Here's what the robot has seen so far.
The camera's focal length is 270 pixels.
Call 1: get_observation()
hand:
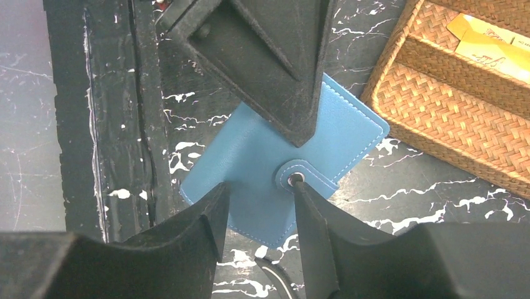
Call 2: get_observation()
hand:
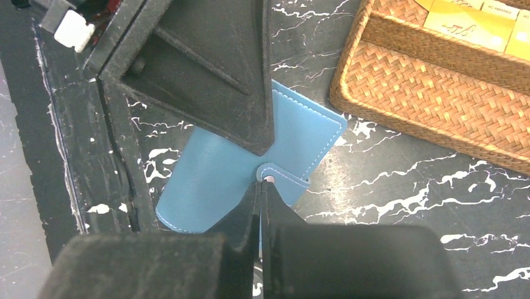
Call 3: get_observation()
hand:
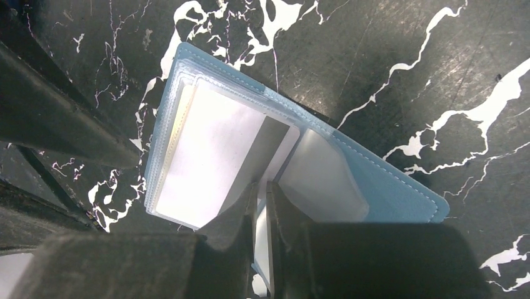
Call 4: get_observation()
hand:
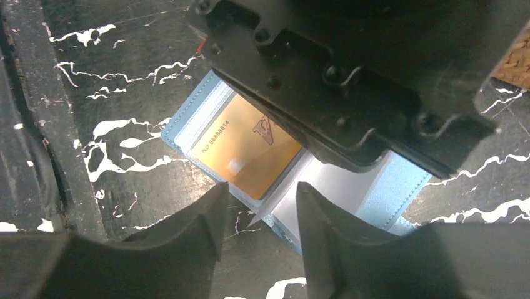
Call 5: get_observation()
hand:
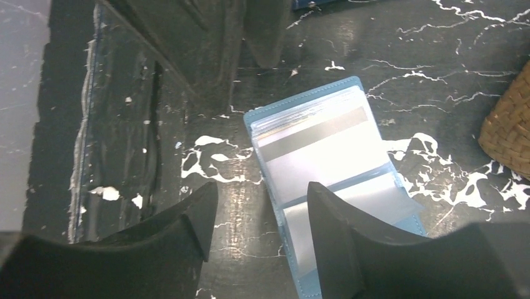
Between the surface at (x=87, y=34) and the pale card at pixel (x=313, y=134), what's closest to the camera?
the pale card at pixel (x=313, y=134)
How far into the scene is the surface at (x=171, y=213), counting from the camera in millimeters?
around 97 mm
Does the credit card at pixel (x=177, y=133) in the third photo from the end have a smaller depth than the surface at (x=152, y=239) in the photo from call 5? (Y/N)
N
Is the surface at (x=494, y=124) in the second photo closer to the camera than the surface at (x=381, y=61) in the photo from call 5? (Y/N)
N
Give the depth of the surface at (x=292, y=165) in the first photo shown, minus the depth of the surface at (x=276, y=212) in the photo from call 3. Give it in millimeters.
50 mm
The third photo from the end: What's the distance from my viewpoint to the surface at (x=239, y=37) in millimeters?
around 142 mm
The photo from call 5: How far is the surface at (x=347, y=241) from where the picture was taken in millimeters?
around 78 mm
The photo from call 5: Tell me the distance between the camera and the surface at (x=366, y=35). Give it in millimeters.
around 233 mm
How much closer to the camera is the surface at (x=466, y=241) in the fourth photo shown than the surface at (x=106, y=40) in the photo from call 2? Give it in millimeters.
47 mm
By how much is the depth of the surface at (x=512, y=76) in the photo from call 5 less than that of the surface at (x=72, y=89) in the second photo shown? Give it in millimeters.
133 mm
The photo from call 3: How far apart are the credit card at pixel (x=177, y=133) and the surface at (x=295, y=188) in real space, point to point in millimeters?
around 68 mm
